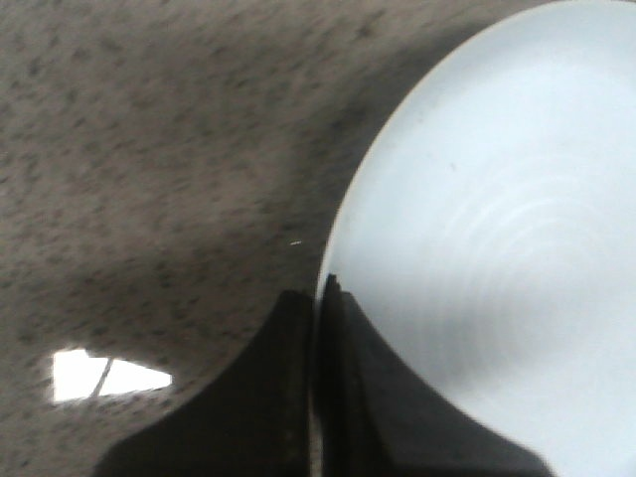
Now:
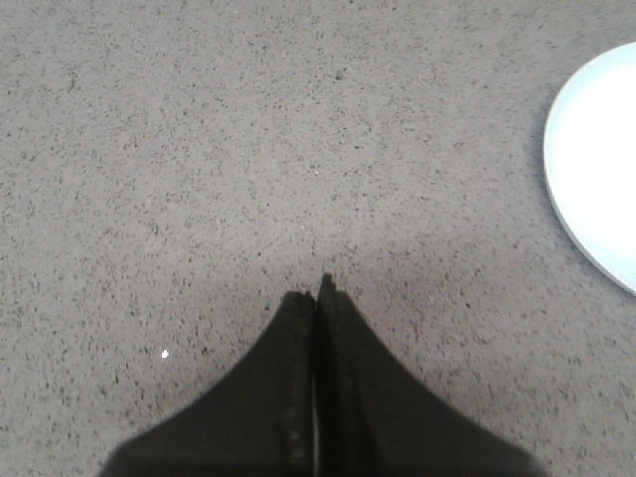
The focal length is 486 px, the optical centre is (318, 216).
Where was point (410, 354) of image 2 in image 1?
out of view
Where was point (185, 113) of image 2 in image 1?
[24, 72]
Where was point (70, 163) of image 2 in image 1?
out of view
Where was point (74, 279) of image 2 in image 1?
out of view
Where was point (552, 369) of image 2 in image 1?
out of view
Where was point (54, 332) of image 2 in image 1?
out of view
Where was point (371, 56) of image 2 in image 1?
out of view
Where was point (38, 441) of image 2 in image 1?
out of view
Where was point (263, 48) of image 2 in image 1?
out of view
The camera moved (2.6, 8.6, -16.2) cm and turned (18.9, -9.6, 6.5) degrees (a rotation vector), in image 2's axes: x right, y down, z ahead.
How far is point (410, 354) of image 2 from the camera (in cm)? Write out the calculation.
In image 1: out of view, so can't triangulate
Depth: about 26.7 cm
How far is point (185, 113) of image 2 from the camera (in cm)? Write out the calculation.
In image 1: (24, 72)
Lens distortion: small
Corrected for the turn = (24, 72) rotated by (-18.9, 9.6, -6.5) degrees = (129, 267)
Shift in y = 267 - 113 = 154 px
Pixels from centre = 267 - 216 = 51 px
Depth = (focal length * move down - pixels from centre * move ahead) / shift = (486 * 8.6 - 51 * (-16.2)) / 154 = (4179.6 - (-826.2)) / 154 = 5005.8 / 154 = 32.5 cm
